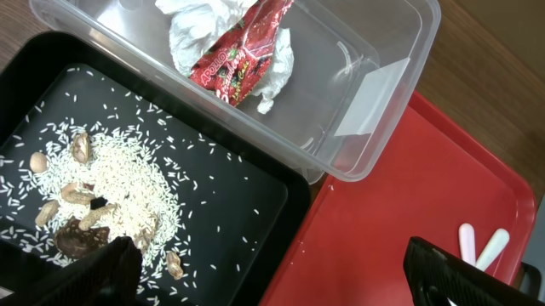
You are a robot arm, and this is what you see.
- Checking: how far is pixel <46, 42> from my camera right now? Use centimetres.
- 22 cm.
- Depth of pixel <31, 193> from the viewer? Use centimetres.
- 24 cm.
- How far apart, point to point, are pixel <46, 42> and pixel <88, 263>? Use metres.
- 0.23 m.
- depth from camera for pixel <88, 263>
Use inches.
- 3 in.
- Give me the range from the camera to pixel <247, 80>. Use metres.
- 0.26 m.
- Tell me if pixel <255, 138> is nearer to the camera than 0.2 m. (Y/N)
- N.
